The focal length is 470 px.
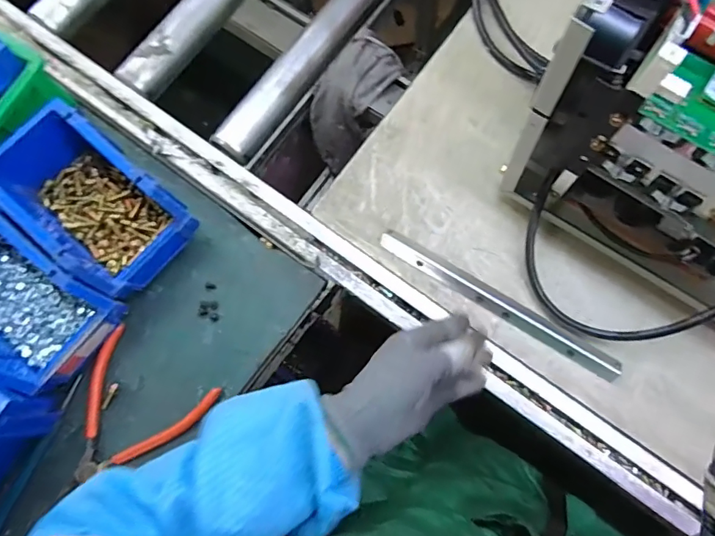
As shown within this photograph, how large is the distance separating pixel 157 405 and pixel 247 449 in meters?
0.156

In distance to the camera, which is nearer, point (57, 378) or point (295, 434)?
point (295, 434)

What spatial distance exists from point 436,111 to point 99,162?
0.345 meters

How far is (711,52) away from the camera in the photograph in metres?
0.279

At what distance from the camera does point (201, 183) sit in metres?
0.517

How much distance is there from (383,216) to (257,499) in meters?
0.281

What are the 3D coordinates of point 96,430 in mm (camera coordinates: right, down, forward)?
(-230, 144, 440)

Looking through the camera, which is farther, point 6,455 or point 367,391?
point 6,455

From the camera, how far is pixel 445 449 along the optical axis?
0.486 m

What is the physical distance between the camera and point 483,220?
47.7cm

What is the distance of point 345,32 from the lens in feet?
1.908

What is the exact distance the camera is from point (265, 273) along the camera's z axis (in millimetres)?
466

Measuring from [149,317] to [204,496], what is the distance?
209 mm

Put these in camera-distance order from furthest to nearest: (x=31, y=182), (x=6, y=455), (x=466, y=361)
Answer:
(x=31, y=182) > (x=6, y=455) > (x=466, y=361)

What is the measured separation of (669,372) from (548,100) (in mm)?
286

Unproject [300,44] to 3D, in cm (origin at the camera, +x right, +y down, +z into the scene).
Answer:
(-6.6, -26.4, 56.5)

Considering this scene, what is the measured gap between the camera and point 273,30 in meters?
0.895

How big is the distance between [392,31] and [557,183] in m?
1.117

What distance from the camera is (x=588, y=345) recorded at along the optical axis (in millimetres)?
428

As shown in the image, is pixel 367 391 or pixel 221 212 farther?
pixel 221 212

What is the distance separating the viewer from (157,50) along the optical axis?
58.0 cm

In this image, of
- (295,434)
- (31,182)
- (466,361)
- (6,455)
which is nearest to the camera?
(295,434)

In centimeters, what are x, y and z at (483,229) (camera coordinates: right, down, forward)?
(13.1, -4.0, 47.4)
